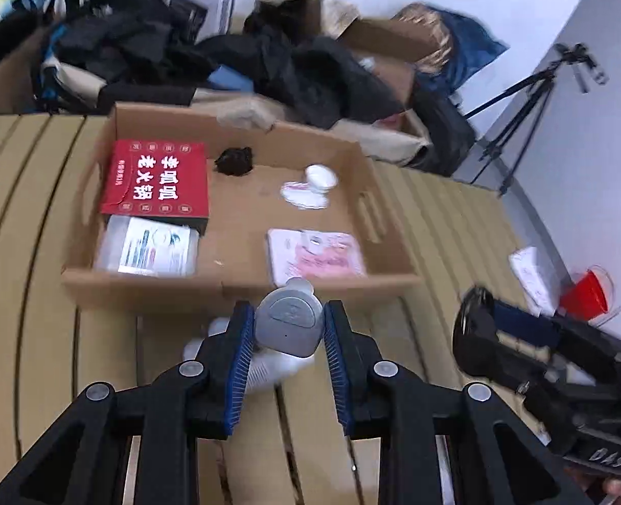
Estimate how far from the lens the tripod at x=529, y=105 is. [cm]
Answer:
approximately 84.6 cm
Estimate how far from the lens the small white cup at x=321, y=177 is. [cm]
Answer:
approximately 40.4 cm
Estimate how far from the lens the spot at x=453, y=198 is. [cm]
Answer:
approximately 57.1 cm
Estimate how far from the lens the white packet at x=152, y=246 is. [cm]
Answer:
approximately 23.3 cm
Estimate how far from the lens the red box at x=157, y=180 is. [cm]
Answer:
approximately 28.1 cm
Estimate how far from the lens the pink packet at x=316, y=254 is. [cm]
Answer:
approximately 32.9 cm
